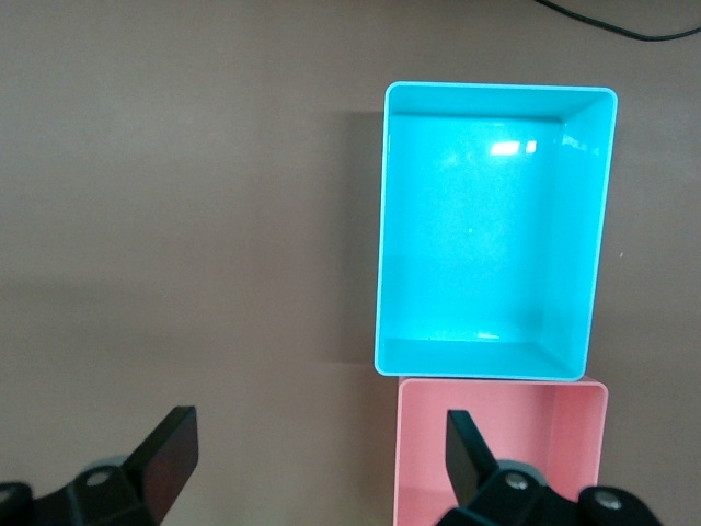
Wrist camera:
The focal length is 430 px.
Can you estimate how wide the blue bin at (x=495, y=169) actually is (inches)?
About 10.1 inches, judging by the image.
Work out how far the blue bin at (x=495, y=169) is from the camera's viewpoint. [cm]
I'd say 54.9 centimeters.
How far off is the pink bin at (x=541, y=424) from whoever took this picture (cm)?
59.5 centimeters, roughly.
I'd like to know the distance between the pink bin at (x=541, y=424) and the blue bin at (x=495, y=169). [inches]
That's roughly 14.3 inches.
